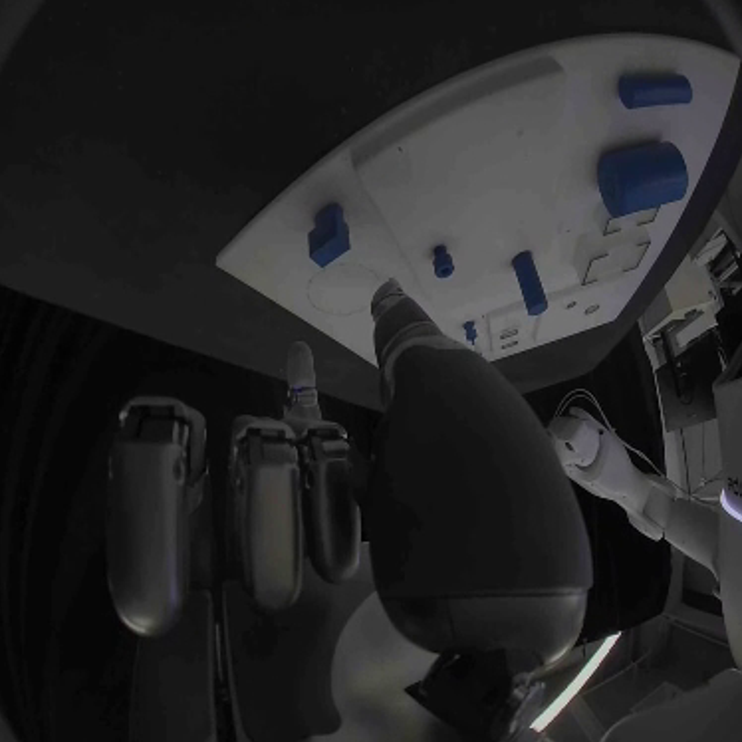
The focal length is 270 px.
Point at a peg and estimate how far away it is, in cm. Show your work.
Position in the image: (326, 237)
Edge pixels: (324, 204), (331, 261)
Size in pixels = sqrt((331 - 324)**2 + (261 - 204)**2) = 57 px
True size ~ 3.1 cm
Distance = focal length * true size / size in pixels = 270 * 3.1 / 57 = 14.7 cm
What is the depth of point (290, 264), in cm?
18.6
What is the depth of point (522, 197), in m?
0.128
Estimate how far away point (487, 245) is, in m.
0.165
